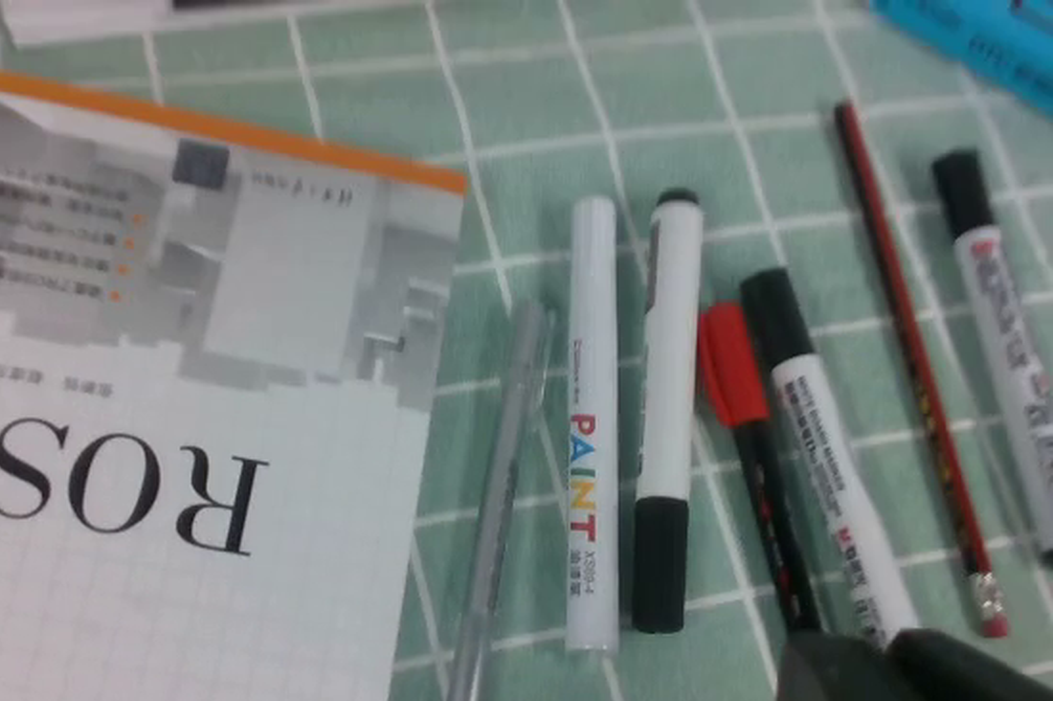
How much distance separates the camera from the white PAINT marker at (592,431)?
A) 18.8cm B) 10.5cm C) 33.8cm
C
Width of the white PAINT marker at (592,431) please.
1.4cm.
